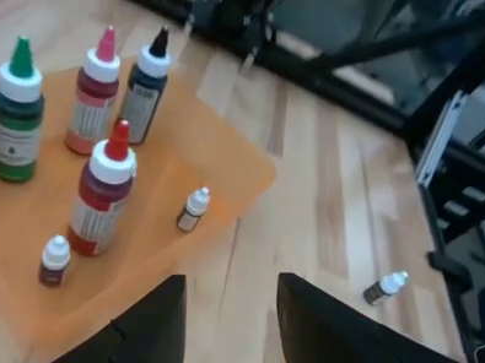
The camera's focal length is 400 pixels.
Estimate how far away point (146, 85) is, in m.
0.361
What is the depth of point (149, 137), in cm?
43.4
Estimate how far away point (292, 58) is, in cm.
66.6
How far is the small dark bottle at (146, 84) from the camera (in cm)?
35.6
